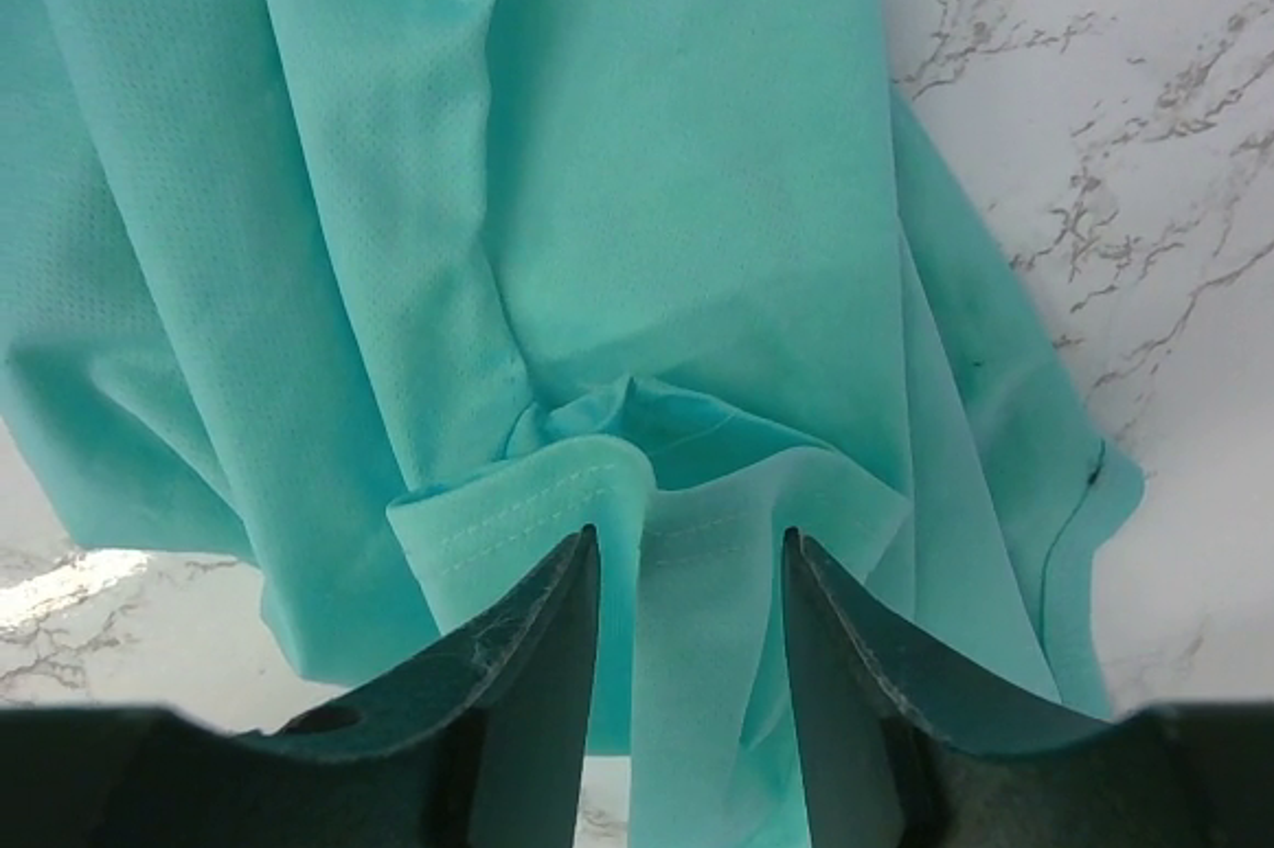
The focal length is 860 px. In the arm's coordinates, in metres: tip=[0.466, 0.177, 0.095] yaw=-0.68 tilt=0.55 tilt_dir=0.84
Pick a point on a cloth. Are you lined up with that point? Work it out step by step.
Cloth: pixel (446, 239)
Spot straight below the gripper: (684, 526)
Error right in the picture ≈ -0.049 m
Error up in the picture ≈ 0.050 m
Picture right, in the arm's axes = (cos(yaw), sin(yaw)) = (cos(-0.68), sin(-0.68)) = (0.778, -0.629)
Picture up, in the arm's axes = (-sin(yaw), cos(yaw)) = (0.629, 0.778)
Move = error right × picture right + error up × picture up = -0.049 × (0.778, -0.629) + 0.050 × (0.629, 0.778) = (-0.007, 0.070) m
Target = tip + move = (0.466, 0.177) + (-0.007, 0.070) = (0.459, 0.247) m
Distance to move = √((-0.007)² + 0.070²) = 0.070 m
Lined up (within 0.02 m)? 0.070 ≥ 0.02, so no
